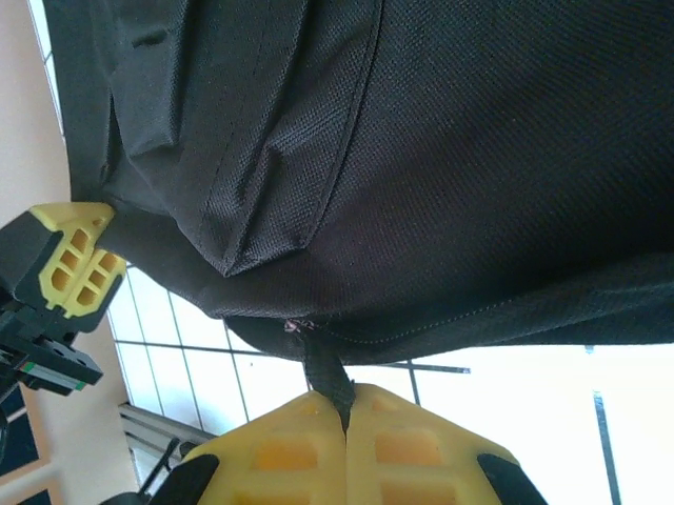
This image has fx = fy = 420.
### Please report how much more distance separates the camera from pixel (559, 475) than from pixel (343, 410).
By about 13.0 cm.

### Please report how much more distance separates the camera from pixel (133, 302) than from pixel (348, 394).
By about 44.4 cm.

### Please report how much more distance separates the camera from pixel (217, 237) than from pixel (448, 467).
By about 9.6 cm.

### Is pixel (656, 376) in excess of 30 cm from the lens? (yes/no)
no

